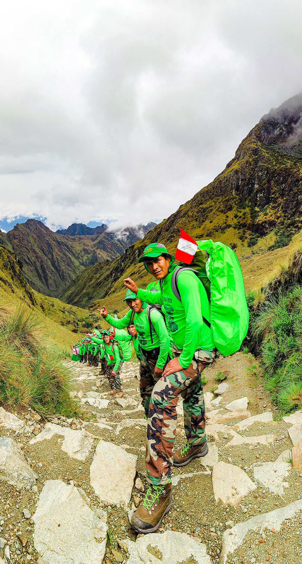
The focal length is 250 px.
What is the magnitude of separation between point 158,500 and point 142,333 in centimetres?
282

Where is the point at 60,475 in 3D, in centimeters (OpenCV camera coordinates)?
(-114, 242, 311)

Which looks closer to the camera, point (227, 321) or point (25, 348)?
point (227, 321)

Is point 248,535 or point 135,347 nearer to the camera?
point 248,535

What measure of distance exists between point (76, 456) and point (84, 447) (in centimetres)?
18

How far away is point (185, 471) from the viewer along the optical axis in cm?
366

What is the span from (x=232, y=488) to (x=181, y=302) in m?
2.40

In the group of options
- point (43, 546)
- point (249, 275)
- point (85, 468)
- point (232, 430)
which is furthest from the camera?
point (249, 275)

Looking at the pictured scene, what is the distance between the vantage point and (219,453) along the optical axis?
156 inches

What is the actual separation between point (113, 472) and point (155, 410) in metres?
1.13

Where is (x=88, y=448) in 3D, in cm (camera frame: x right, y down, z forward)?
(-91, 245, 364)

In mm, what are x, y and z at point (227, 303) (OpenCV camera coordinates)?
(974, 271, 3160)

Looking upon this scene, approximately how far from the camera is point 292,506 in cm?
256

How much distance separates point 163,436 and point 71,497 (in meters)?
1.23

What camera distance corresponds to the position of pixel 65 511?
267 cm

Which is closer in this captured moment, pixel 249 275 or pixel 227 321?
pixel 227 321

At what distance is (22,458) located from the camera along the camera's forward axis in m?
3.09

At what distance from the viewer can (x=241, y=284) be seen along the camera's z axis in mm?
3354

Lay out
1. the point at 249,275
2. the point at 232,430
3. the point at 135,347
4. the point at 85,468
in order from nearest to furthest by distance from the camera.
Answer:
the point at 85,468 < the point at 232,430 < the point at 135,347 < the point at 249,275

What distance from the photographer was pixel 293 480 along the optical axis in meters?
2.92

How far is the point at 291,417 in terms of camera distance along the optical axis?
13.9 feet

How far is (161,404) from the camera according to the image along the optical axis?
3.06 meters

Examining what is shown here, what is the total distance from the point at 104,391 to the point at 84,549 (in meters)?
7.38
